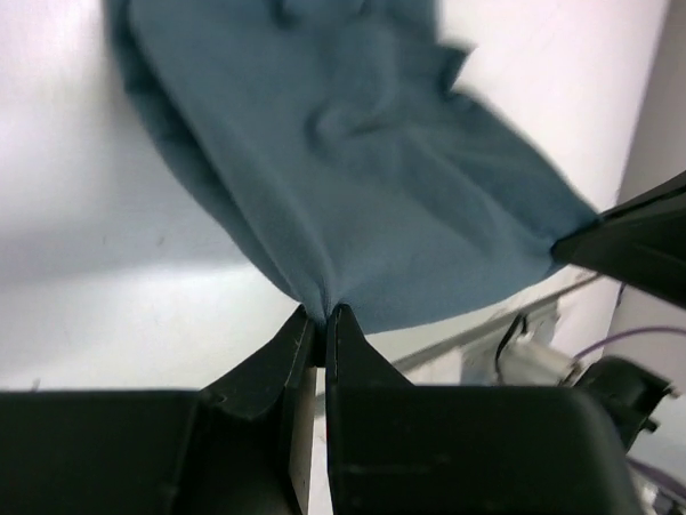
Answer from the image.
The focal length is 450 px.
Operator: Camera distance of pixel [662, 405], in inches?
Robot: Pixel [662, 405] sits about 16.1 inches away.
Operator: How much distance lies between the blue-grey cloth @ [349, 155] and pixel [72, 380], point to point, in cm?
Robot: Around 20.2 centimetres.
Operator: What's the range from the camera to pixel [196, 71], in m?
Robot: Maybe 0.222 metres.
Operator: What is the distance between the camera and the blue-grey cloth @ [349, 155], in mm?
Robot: Estimated at 249 millimetres.
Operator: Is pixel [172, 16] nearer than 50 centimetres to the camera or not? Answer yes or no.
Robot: yes
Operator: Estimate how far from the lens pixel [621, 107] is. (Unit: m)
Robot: Estimated at 0.556 metres.
